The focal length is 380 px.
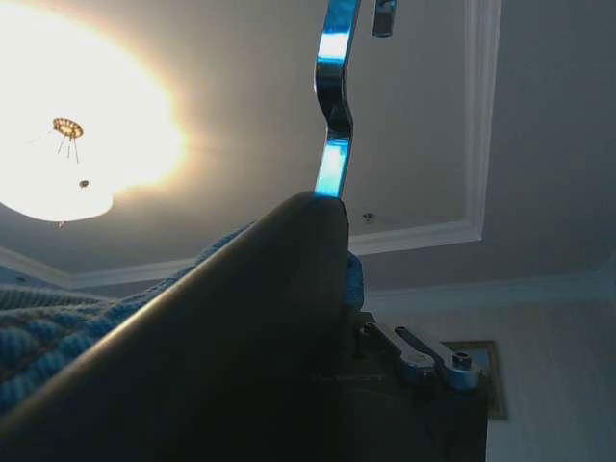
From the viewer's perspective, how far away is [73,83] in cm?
228.0

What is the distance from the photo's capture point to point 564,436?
3710 millimetres

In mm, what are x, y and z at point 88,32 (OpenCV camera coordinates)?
(-1141, -1071, 1996)

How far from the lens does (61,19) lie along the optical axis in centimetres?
194.1

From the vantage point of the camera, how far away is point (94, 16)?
192.4 centimetres

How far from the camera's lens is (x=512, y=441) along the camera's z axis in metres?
3.823

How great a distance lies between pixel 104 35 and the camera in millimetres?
2011

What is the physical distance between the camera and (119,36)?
2.016m

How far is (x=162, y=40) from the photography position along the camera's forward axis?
203.5 cm

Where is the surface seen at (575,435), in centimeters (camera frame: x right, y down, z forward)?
(267.8, 199.0, 368.9)

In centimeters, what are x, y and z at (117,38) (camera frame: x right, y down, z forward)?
(-99.7, -105.1, 202.7)

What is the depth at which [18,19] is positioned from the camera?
1.949m
